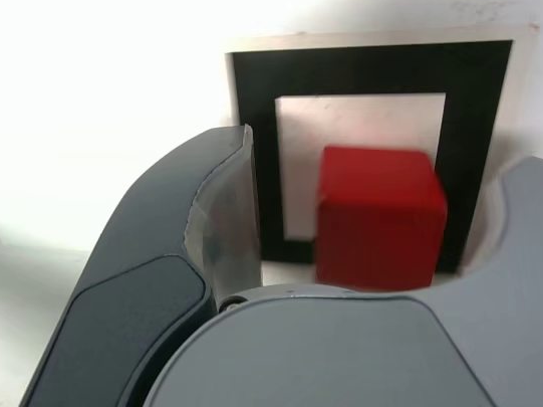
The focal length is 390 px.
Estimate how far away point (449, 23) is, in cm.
12.9
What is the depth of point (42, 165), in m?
0.20
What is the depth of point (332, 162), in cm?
14.8
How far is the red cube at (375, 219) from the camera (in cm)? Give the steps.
Actual size ≈ 4.0 cm
Edge pixels: (317, 216), (445, 223)
Size in the image = √((445 − 317)² + (223 − 216)²) = 128 px
Distance = focal length × actual size ÷ size in the image = 390 × 4.0 ÷ 128 = 12.2 cm
